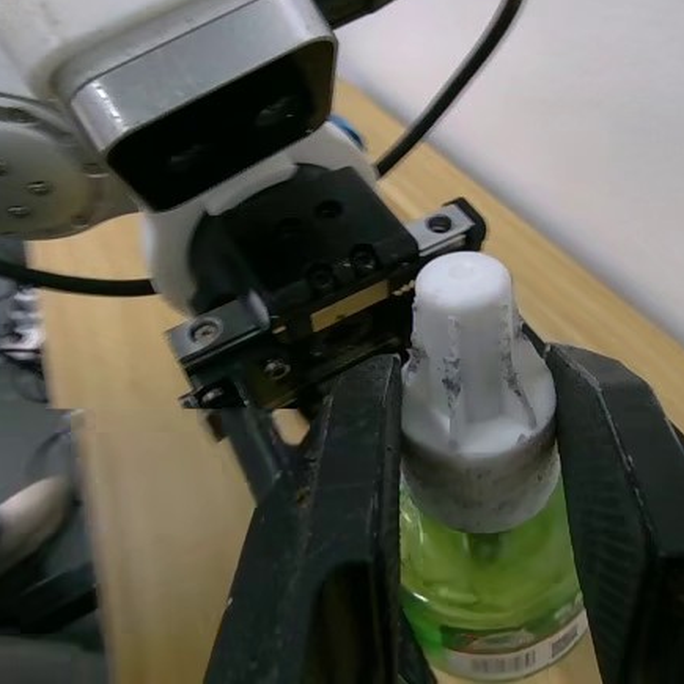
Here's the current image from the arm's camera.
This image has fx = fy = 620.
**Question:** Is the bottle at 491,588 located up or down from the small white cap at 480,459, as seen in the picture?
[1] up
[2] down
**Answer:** 2

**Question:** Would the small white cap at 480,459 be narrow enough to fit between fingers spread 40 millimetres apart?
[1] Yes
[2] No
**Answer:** 1

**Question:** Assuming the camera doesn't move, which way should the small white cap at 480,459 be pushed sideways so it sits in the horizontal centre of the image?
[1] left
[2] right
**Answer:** 1

